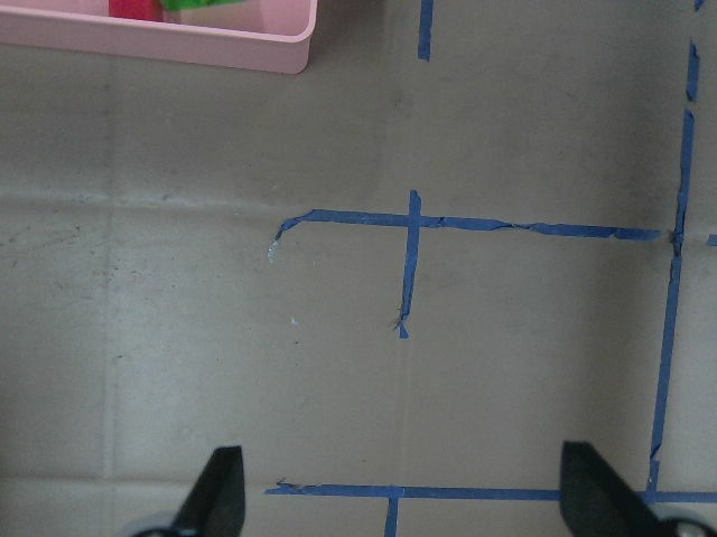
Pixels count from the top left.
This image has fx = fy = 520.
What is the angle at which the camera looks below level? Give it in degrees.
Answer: approximately 84 deg
